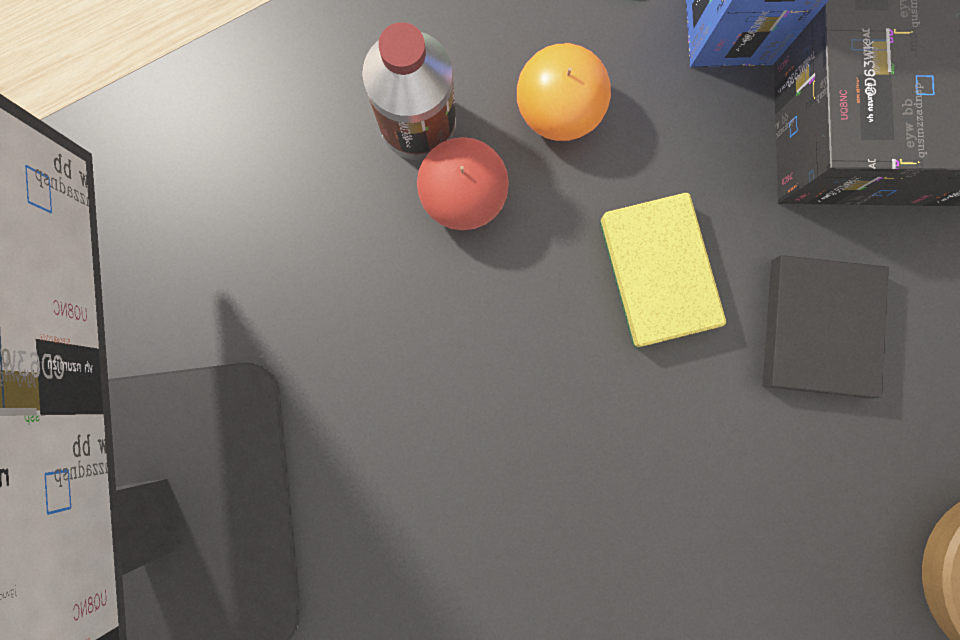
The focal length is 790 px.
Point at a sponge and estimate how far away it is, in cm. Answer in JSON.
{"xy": [662, 270], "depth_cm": 61.4}
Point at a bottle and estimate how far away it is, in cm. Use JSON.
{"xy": [410, 90], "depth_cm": 53.5}
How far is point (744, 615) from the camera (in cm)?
61.0
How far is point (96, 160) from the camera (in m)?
0.65
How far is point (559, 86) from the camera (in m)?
0.59
